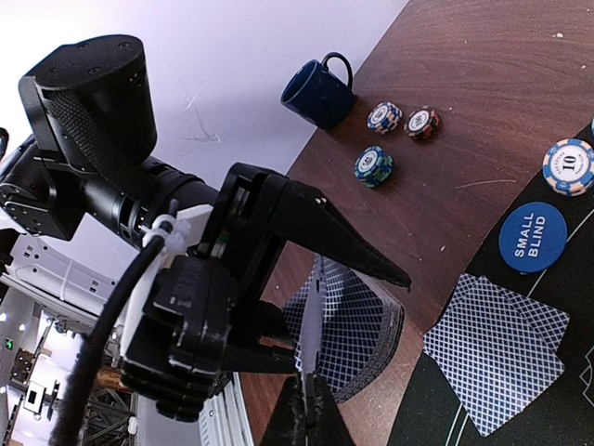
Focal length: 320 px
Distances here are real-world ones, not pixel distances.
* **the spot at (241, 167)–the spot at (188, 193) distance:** 3.8 cm
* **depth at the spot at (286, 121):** 57.5 cm
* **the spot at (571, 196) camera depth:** 15.0 cm
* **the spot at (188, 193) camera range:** 15.8 cm
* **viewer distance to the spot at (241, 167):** 13.9 cm
